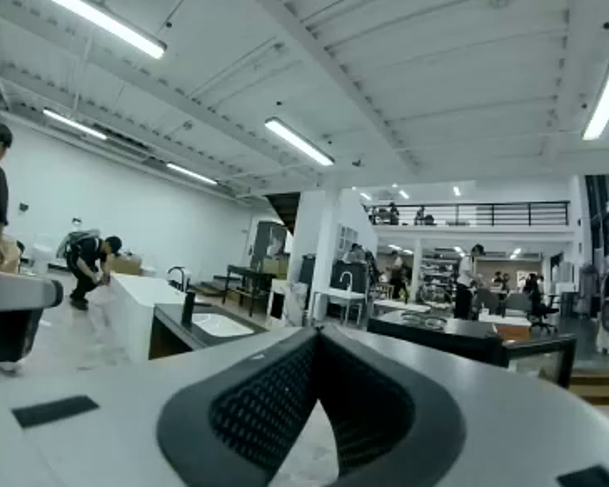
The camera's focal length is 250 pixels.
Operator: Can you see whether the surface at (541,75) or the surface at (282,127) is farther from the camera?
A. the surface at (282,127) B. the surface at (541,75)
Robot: A.
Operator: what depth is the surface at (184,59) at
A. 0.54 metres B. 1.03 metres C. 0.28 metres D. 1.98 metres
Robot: D.
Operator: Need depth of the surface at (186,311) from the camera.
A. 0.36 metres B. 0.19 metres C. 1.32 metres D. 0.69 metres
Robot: C.
